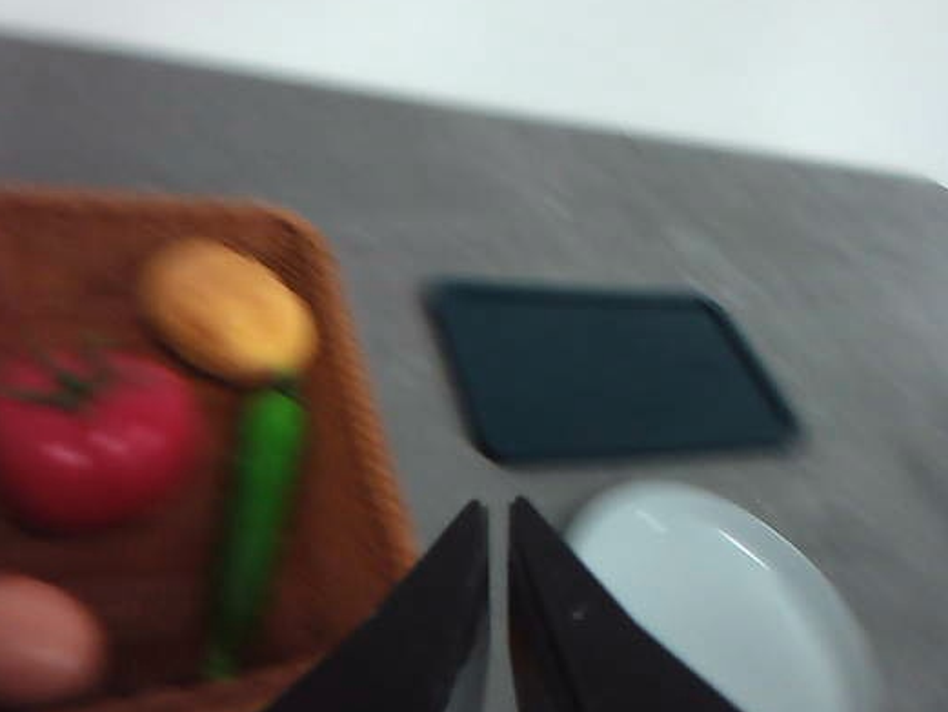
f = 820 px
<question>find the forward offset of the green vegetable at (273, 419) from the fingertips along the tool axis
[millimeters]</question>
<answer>257 millimeters</answer>
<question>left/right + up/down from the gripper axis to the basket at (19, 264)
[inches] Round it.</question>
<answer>left 10 inches / down 2 inches</answer>
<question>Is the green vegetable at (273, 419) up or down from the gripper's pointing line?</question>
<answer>down</answer>
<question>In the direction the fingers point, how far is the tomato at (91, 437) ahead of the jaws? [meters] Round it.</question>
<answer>0.19 meters</answer>
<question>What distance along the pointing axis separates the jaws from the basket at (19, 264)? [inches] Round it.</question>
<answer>12 inches</answer>
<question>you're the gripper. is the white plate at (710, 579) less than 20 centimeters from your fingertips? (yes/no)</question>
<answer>no</answer>
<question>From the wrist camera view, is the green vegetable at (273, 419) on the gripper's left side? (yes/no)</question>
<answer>yes</answer>
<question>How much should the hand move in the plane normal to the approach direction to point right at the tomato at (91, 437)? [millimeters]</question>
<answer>left 164 millimeters / down 87 millimeters</answer>
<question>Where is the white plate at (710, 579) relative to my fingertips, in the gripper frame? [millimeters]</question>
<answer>right 122 millimeters / down 238 millimeters / forward 297 millimeters</answer>
